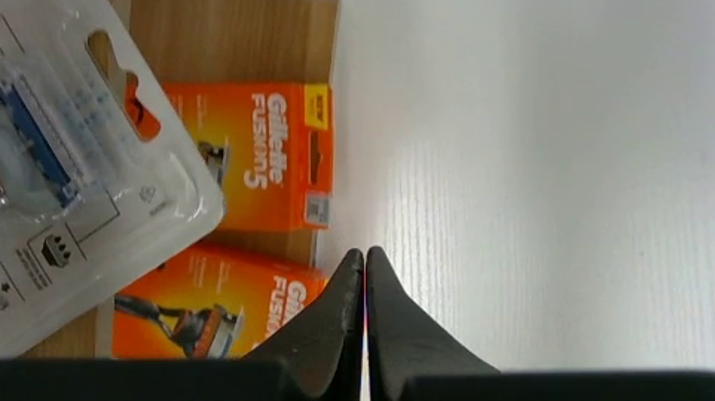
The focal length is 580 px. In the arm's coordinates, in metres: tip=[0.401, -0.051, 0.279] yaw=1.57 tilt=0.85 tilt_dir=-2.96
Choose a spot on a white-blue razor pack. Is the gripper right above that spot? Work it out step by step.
White-blue razor pack: pixel (28, 201)
Where the gripper would land: (443, 196)
Gap right in the image ~ -0.106 m
Gap up in the image ~ 0.014 m
Image right, in the arm's axes = (cos(yaw), sin(yaw)) = (cos(1.57), sin(1.57)) = (0.001, 1.000)
Image up, in the arm's axes = (-sin(yaw), cos(yaw)) = (-1.000, 0.001)
Move = gap right * image right + gap up * image up = -0.106 * (0.001, 1.000) + 0.014 * (-1.000, 0.001) = (-0.014, -0.106) m
Goal = tip + move = (0.401, -0.051) + (-0.014, -0.106) = (0.387, -0.157) m
Length of the move = sqrt((-0.014)**2 + (-0.106)**2) = 0.107 m
Lined up (within 0.02 m)? 0.107 >= 0.02, so no
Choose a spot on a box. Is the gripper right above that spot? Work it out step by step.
Box: pixel (263, 137)
Where the gripper would land: (443, 196)
Gap right in the image ~ -0.117 m
Gap up in the image ~ 0.042 m
Image right, in the arm's axes = (cos(yaw), sin(yaw)) = (cos(1.57), sin(1.57)) = (0.001, 1.000)
Image up, in the arm's axes = (-sin(yaw), cos(yaw)) = (-1.000, 0.001)
Move = gap right * image right + gap up * image up = -0.117 * (0.001, 1.000) + 0.042 * (-1.000, 0.001) = (-0.042, -0.117) m
Goal = tip + move = (0.401, -0.051) + (-0.042, -0.117) = (0.359, -0.168) m
Length of the move = sqrt((-0.042)**2 + (-0.117)**2) = 0.124 m
Lined up (within 0.02 m)? 0.124 >= 0.02, so no
